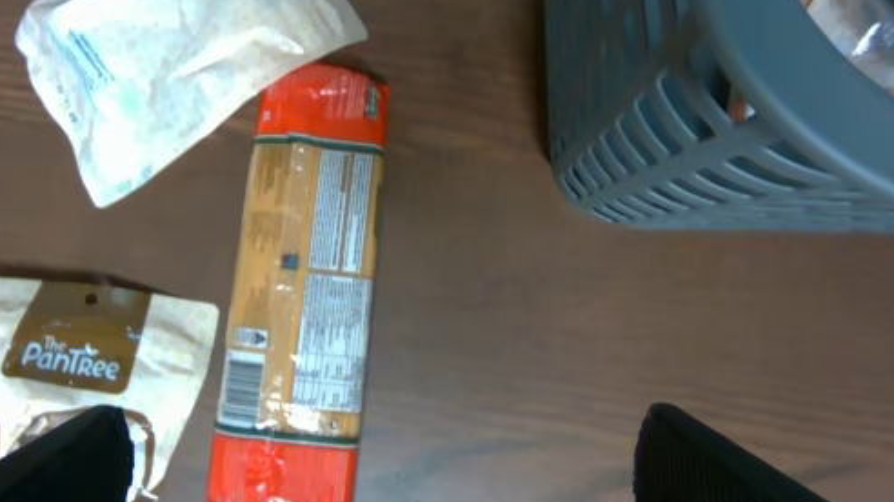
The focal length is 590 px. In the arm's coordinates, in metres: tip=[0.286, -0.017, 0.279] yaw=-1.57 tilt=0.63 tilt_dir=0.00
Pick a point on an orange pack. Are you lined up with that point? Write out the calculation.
Orange pack: pixel (307, 297)
Where the gripper would land, going straight down: (362, 362)
Offset right in the picture ~ -0.034 m
Offset up in the picture ~ 0.039 m
Picture right, in the arm's axes = (cos(yaw), sin(yaw)) = (cos(-1.57), sin(-1.57)) = (0.001, -1.000)
Picture up, in the arm's axes = (-sin(yaw), cos(yaw)) = (1.000, 0.001)
Move = offset right * picture right + offset up * picture up = -0.034 * (0.001, -1.000) + 0.039 * (1.000, 0.001) = (0.039, 0.034) m
Goal = tip + move = (0.286, -0.017) + (0.039, 0.034) = (0.325, 0.017) m
Length of the move = sqrt(0.039**2 + 0.034**2) = 0.052 m
Lined up (within 0.02 m)? 0.052 >= 0.02, so no
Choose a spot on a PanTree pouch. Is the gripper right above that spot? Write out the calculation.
PanTree pouch: pixel (79, 350)
Where the gripper would land, going straight down: (362, 362)
Offset right in the picture ~ -0.169 m
Offset up in the picture ~ 0.006 m
Picture right, in the arm's axes = (cos(yaw), sin(yaw)) = (cos(-1.57), sin(-1.57)) = (0.001, -1.000)
Picture up, in the arm's axes = (-sin(yaw), cos(yaw)) = (1.000, 0.001)
Move = offset right * picture right + offset up * picture up = -0.169 * (0.001, -1.000) + 0.006 * (1.000, 0.001) = (0.006, 0.169) m
Goal = tip + move = (0.286, -0.017) + (0.006, 0.169) = (0.292, 0.152) m
Length of the move = sqrt(0.006**2 + 0.169**2) = 0.169 m
Lined up (within 0.02 m)? 0.169 >= 0.02, so no
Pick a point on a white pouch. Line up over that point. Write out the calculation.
White pouch: pixel (182, 39)
Where the gripper would land, going straight down: (362, 362)
Offset right in the picture ~ -0.118 m
Offset up in the picture ~ 0.202 m
Picture right, in the arm's axes = (cos(yaw), sin(yaw)) = (cos(-1.57), sin(-1.57)) = (0.001, -1.000)
Picture up, in the arm's axes = (-sin(yaw), cos(yaw)) = (1.000, 0.001)
Move = offset right * picture right + offset up * picture up = -0.118 * (0.001, -1.000) + 0.202 * (1.000, 0.001) = (0.202, 0.118) m
Goal = tip + move = (0.286, -0.017) + (0.202, 0.118) = (0.488, 0.101) m
Length of the move = sqrt(0.202**2 + 0.118**2) = 0.234 m
Already lined up (within 0.02 m)? 0.234 >= 0.02, so no
